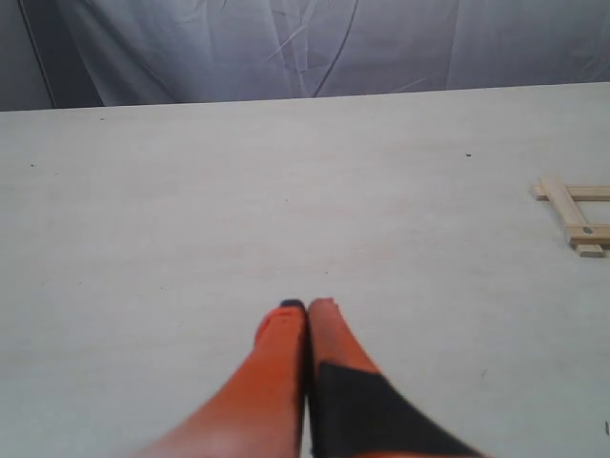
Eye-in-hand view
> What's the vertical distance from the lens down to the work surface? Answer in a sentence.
The camera is at 25.8 centimeters.
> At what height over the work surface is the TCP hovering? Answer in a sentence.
The drop is 16.3 centimeters.
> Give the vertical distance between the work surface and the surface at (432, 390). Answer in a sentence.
Its height is 0.0 centimeters.
